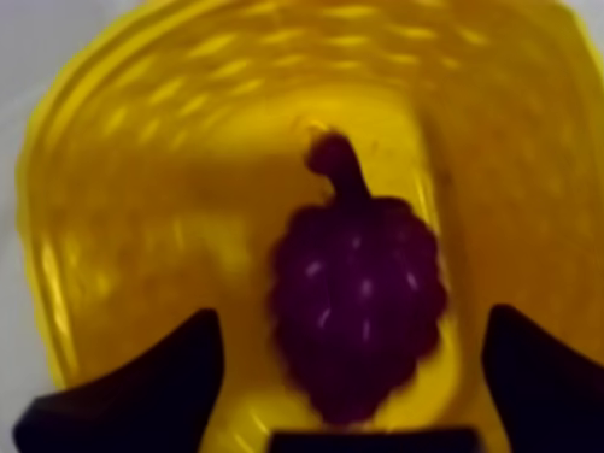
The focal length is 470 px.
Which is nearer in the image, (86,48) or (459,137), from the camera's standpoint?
(86,48)

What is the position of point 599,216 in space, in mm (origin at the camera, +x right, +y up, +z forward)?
(94, 3, 126)

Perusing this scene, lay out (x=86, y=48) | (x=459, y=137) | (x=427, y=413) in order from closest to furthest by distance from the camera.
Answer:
(x=86, y=48) < (x=459, y=137) < (x=427, y=413)

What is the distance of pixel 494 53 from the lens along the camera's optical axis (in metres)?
0.15

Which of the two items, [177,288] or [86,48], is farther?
[177,288]

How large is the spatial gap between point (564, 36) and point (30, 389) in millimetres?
359

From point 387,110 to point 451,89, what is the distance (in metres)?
0.04

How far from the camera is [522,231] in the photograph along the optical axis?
0.595 ft

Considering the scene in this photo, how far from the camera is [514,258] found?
0.19 meters

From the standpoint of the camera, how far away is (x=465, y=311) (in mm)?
227

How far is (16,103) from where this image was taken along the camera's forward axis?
264 millimetres

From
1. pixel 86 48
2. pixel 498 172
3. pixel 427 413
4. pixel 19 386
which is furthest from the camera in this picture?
pixel 19 386

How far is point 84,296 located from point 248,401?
0.12m

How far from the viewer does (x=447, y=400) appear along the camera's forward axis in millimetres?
231

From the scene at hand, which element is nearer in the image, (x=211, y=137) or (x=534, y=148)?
(x=534, y=148)

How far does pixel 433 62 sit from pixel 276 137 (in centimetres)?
8.9

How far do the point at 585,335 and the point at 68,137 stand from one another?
199 millimetres

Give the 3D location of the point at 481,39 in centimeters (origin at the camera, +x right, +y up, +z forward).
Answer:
(6.4, 6.9, 15.1)

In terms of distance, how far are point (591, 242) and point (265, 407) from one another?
7.34 inches

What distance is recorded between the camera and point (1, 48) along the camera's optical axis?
0.868ft

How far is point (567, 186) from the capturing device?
0.464ft

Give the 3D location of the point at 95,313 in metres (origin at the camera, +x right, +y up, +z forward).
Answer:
(-0.080, -0.033, 0.166)

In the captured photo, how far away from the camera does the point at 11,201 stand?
0.879 feet
